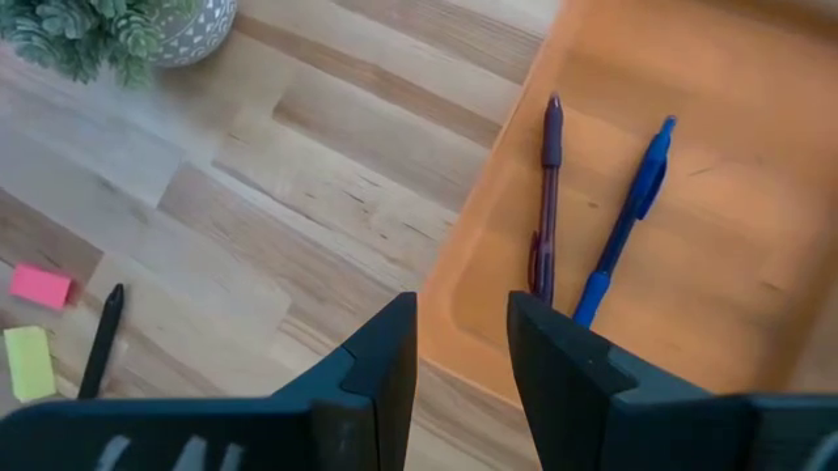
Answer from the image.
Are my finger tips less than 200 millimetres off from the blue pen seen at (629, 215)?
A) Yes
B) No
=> A)
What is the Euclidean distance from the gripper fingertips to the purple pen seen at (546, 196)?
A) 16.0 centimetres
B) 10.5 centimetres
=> A)
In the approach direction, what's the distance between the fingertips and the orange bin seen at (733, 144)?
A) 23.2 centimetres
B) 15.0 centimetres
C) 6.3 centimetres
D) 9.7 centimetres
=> B)
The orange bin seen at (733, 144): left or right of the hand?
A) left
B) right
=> B)
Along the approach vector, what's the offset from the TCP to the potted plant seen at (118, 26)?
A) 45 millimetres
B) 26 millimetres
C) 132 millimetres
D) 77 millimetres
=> C)
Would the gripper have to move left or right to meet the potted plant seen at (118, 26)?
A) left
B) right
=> A)
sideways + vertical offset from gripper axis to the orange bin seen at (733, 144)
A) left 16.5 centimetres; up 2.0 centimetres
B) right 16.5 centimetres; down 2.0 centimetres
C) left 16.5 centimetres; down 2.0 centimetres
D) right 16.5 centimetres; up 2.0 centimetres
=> D)
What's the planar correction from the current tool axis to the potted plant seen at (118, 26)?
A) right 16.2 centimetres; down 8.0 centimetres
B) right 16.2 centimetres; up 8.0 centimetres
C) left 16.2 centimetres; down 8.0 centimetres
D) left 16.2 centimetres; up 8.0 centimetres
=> D)
